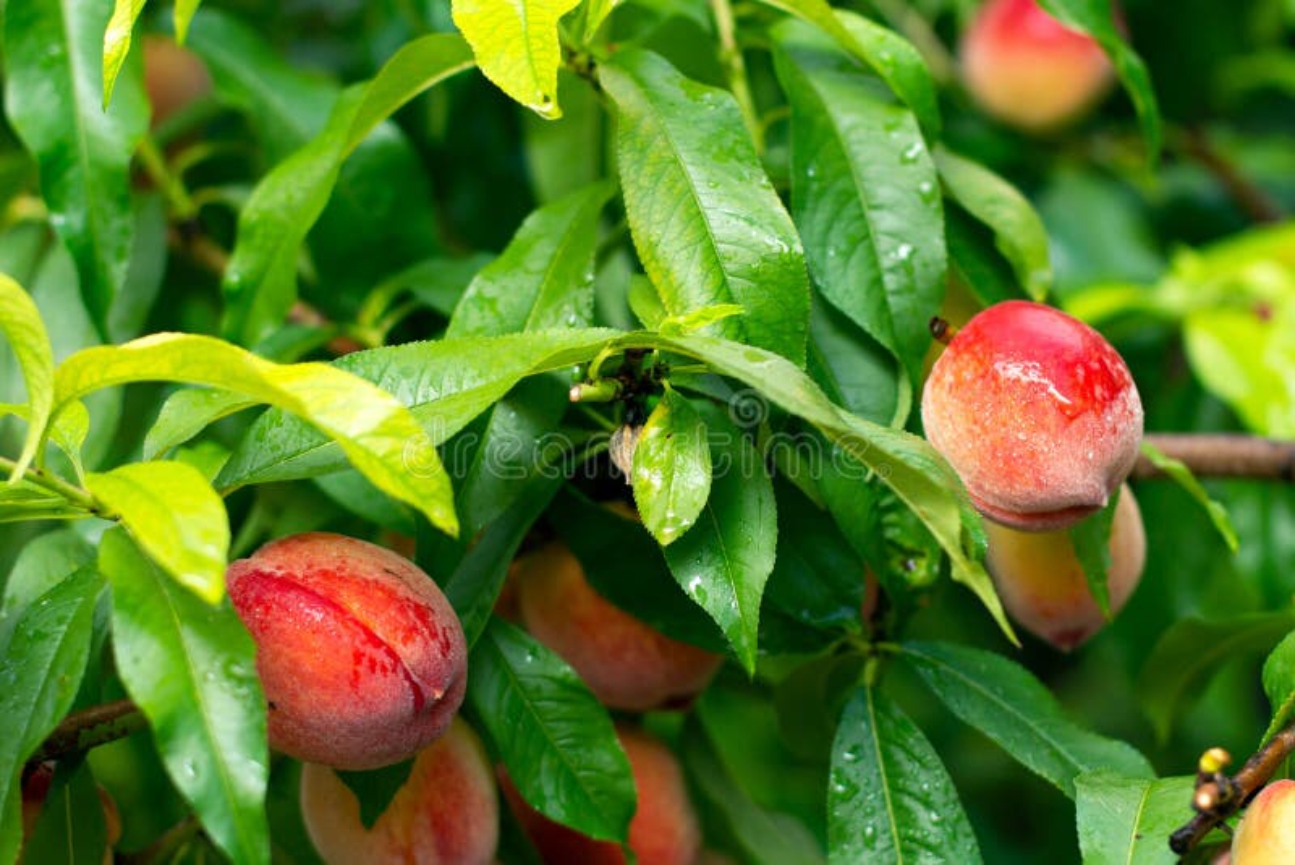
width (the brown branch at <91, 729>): 10 millimeters
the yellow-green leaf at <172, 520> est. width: 22 millimeters
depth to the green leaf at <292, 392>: 533 millimeters
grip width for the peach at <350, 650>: 67 millimeters
